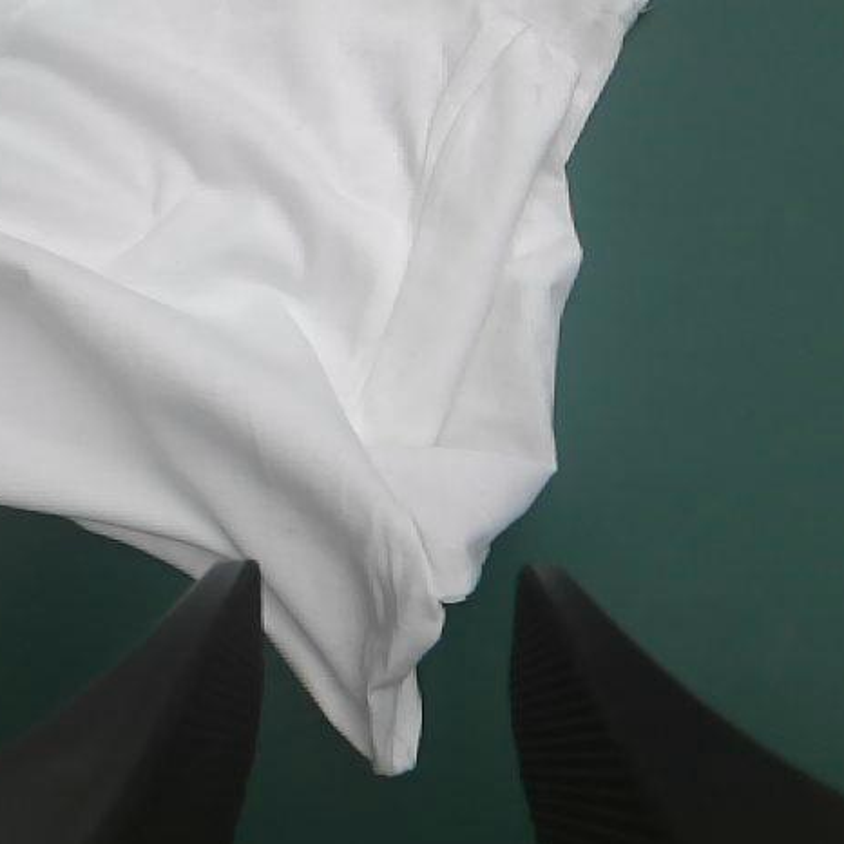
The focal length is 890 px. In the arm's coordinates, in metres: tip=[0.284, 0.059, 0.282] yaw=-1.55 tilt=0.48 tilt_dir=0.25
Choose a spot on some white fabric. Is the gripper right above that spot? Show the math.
White fabric: at (200, 279)
Where the gripper would land: (435, 551)
Offset right in the image ≈ -0.089 m
Offset up in the image ≈ 0.094 m
Image right, in the arm's axes = (cos(yaw), sin(yaw)) = (cos(-1.55), sin(-1.55)) = (0.021, -1.000)
Image up, in the arm's axes = (-sin(yaw), cos(yaw)) = (1.000, 0.021)
Move = offset right × image right + offset up × image up = -0.089 × (0.021, -1.000) + 0.094 × (1.000, 0.021) = (0.092, 0.091) m
Goal = tip + move = (0.284, 0.059) + (0.092, 0.091) = (0.376, 0.150) m
Length of the move = √(0.092² + 0.091²) = 0.129 m
Lined up (within 0.02 m)? 0.129 ≥ 0.02, so no
